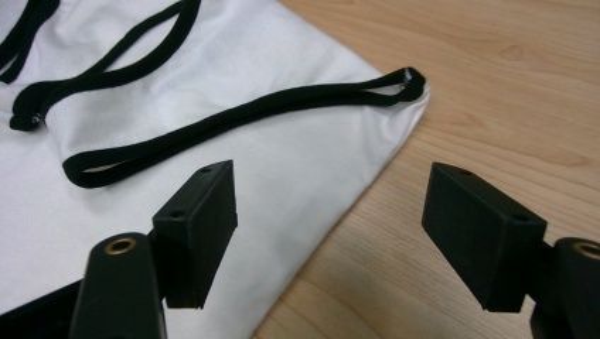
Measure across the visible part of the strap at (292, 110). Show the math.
Actual size: about 18.6 cm
Opposite edges: (65, 173), (420, 75)
Apparent size = sqrt((420 - 65)^2 + (173 - 75)^2) = 368 px
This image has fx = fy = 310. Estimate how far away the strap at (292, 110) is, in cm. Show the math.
Distance from the camera = focal length * actual size / apparent size = 310 * 18.6 / 368 = 15.7 cm
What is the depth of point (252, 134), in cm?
16.1
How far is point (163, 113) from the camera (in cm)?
17.3
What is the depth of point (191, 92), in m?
0.180
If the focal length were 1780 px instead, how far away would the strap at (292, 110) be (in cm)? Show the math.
Distance from the camera = focal length * actual size / apparent size = 1780 * 18.6 / 368 = 90.0 cm
